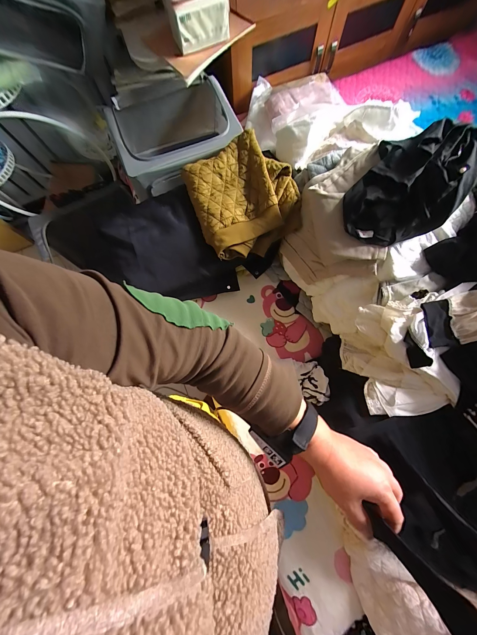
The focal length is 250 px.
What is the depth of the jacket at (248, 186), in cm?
72.7
